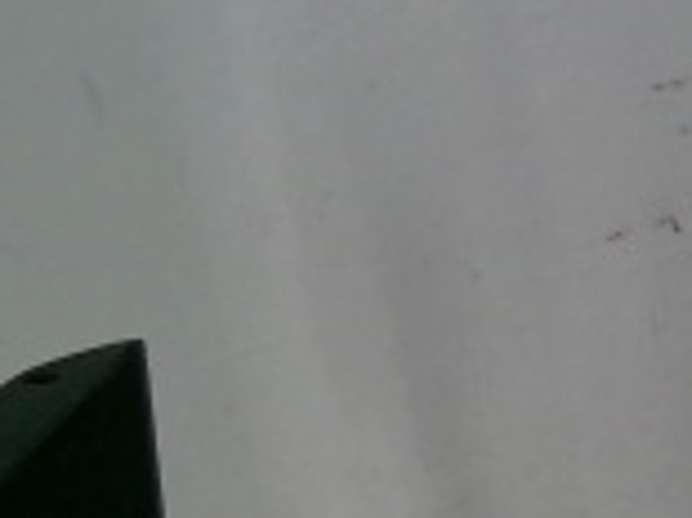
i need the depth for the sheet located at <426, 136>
I'd estimate 19.2 centimetres.
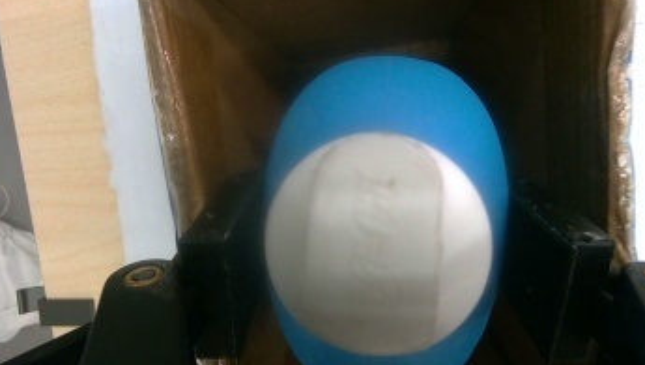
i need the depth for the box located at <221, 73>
I'd estimate 12.2 centimetres.
